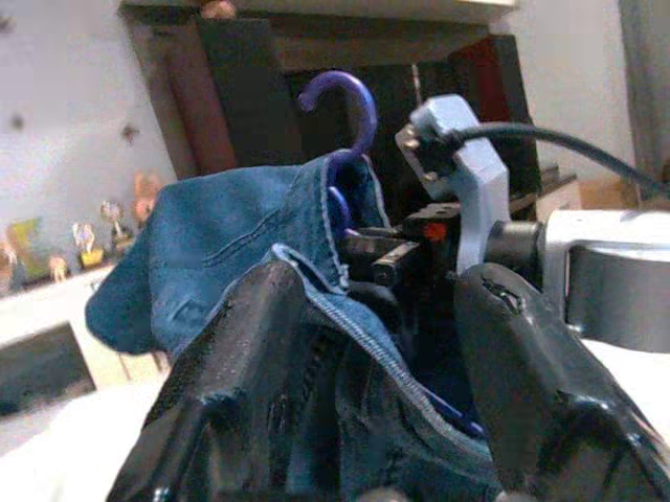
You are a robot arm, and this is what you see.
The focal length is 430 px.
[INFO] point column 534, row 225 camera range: 0.189 meters
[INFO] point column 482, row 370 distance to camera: 0.081 meters
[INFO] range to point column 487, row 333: 0.079 meters
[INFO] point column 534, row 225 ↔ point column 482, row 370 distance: 0.129 meters
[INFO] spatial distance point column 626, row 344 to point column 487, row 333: 0.131 meters
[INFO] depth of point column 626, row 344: 0.171 meters
